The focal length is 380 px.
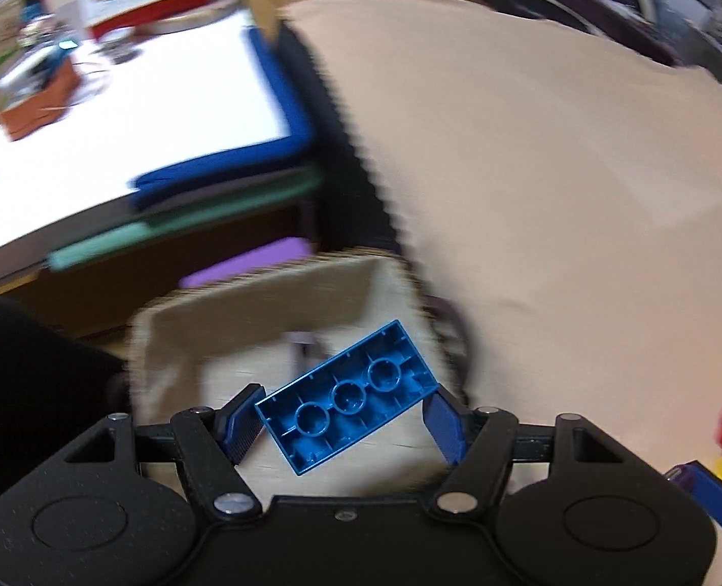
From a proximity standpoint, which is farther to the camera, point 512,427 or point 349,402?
point 349,402

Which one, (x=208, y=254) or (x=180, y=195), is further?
(x=208, y=254)

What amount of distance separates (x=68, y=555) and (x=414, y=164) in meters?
0.328

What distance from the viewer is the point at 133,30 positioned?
1.644 ft

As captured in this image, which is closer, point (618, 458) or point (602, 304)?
point (618, 458)

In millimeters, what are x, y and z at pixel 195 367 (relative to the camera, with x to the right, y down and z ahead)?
(-160, 71, 337)

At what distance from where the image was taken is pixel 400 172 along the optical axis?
312mm

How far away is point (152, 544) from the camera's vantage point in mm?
44

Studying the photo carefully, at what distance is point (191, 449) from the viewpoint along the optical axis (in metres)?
0.075

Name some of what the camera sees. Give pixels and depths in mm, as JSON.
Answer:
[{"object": "open beige box", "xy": [263, 298], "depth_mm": 313}, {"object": "blue brick", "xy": [349, 397], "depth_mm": 125}]

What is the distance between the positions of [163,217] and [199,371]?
194 millimetres

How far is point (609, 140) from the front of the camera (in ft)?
1.145

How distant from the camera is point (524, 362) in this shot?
23.6cm

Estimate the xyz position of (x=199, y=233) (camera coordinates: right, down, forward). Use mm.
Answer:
(-207, -78, 450)

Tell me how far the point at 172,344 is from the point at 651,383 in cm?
40.0

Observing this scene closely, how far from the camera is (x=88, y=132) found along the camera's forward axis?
0.404 metres

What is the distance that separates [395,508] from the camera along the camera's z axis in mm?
61

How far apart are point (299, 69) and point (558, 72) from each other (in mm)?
373
